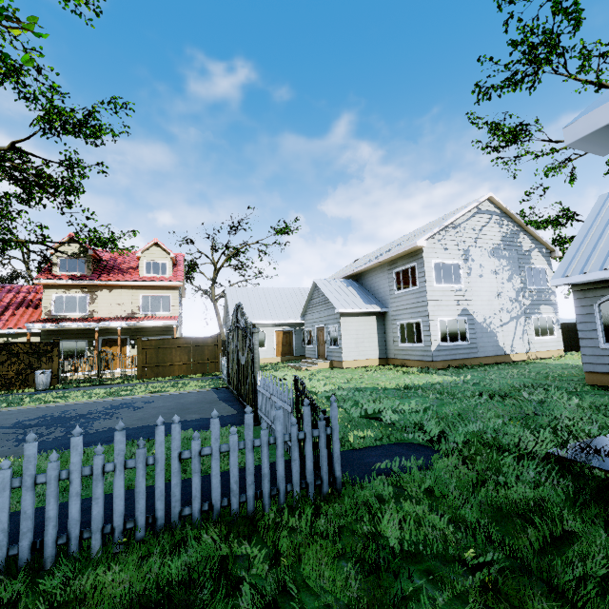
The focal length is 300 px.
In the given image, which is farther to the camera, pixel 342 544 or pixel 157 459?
pixel 157 459

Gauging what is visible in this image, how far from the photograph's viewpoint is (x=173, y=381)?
16.6m

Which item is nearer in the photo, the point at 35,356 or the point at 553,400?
the point at 553,400

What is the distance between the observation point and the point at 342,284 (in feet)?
67.9

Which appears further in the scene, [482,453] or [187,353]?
[187,353]

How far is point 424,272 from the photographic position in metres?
15.5

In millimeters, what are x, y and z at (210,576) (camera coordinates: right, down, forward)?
(-739, 2142, 2400)

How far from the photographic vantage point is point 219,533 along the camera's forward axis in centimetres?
297

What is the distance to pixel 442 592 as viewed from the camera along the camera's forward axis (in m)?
2.25

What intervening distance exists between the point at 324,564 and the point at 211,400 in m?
9.53

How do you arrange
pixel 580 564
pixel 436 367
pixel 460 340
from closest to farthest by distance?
pixel 580 564
pixel 436 367
pixel 460 340

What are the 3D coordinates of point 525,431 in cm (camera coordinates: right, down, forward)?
(350, 201, 482)

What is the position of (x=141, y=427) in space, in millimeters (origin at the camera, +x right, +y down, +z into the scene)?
(-4264, 3220, 7957)

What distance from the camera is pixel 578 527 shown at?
300cm

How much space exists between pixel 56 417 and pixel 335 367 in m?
13.1

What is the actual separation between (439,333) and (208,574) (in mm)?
14832

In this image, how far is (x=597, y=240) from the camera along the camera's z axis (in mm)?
9703

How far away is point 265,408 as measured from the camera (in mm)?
7008

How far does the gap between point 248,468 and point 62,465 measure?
13.2ft

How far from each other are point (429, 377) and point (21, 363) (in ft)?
65.1

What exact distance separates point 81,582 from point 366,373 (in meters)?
13.4

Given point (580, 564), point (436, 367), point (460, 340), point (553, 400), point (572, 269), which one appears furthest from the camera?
point (460, 340)

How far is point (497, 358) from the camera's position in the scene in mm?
16500
